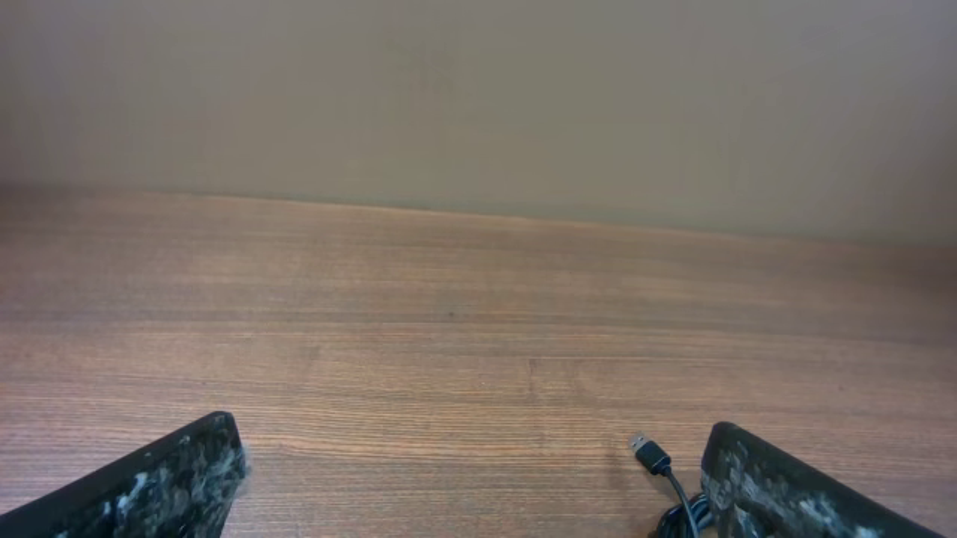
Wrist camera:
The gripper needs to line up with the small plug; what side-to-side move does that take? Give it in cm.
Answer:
Right 11.0 centimetres.
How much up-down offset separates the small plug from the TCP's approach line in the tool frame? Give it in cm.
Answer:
Down 16.9 centimetres.
